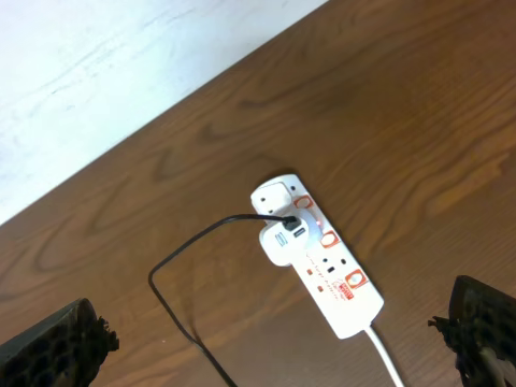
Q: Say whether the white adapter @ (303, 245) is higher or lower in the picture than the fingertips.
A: higher
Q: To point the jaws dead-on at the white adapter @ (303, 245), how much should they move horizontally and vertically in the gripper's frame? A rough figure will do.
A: 5 cm right, 15 cm down
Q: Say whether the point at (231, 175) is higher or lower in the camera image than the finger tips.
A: higher
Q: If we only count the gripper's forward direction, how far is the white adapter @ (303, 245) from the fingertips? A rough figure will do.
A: 26 cm
